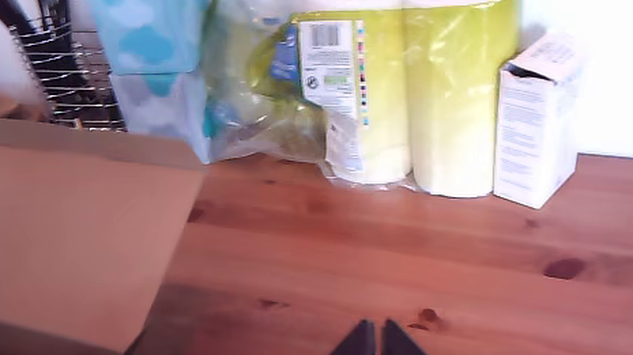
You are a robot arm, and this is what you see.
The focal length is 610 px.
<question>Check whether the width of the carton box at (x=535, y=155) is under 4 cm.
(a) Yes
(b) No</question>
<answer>b</answer>
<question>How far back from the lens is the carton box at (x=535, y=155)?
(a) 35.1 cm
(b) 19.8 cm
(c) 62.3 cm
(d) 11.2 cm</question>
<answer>c</answer>
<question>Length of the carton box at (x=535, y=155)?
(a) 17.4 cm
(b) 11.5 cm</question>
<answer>a</answer>
